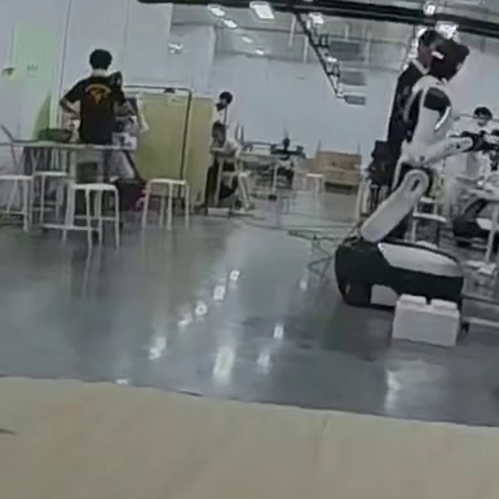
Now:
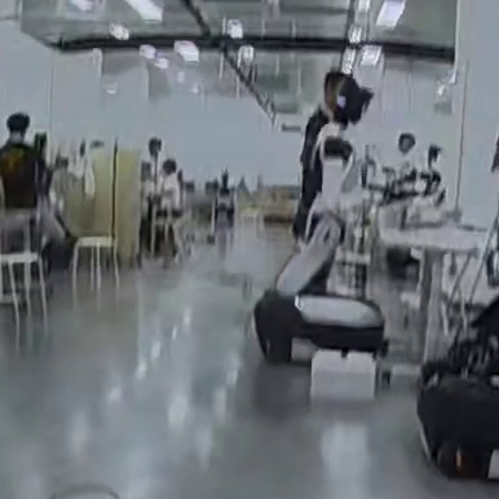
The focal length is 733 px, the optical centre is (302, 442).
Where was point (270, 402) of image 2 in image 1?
[349, 342]
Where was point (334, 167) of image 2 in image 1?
[428, 118]
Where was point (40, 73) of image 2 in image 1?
[115, 18]
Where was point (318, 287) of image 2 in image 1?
[400, 237]
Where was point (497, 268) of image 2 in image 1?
out of view
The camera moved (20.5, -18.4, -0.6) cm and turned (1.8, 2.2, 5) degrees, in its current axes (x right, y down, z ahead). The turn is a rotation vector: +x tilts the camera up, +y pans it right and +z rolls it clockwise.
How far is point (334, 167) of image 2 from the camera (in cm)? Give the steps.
In image 1: (428, 118)
Lens distortion: too large to triangulate
Estimated depth ≈ 365.6 cm
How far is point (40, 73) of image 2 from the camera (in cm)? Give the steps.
In image 1: (115, 18)
Lens distortion: too large to triangulate
Estimated depth ≈ 632.5 cm
